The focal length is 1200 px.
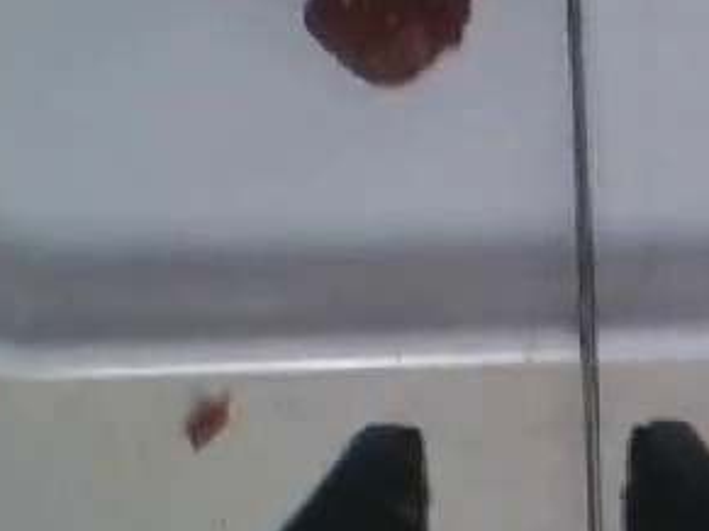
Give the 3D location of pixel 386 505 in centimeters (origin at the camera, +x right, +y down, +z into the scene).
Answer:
(0.3, 1.9, 9.9)

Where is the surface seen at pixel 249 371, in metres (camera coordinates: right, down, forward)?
(-0.018, 0.019, 0.221)

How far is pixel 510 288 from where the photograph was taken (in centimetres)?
22.2

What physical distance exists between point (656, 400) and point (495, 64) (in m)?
0.072

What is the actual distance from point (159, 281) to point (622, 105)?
9.0cm

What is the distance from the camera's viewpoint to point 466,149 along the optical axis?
219 mm

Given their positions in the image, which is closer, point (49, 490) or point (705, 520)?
point (705, 520)

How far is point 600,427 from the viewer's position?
230mm

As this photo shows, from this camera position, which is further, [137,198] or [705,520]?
[137,198]

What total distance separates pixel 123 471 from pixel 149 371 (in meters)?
0.023

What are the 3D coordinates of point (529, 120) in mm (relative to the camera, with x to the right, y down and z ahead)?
(32, -27, 218)

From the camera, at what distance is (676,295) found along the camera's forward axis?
22.1 centimetres

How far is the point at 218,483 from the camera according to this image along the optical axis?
0.232 metres

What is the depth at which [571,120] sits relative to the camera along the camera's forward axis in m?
0.218

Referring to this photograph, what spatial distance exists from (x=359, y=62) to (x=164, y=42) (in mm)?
38

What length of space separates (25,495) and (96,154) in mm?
64

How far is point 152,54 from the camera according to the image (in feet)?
0.710

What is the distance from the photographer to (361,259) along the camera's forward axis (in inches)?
8.80

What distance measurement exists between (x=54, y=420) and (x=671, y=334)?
11.3 cm

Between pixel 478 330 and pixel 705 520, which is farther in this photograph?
pixel 478 330

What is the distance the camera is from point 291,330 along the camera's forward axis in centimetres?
22.1
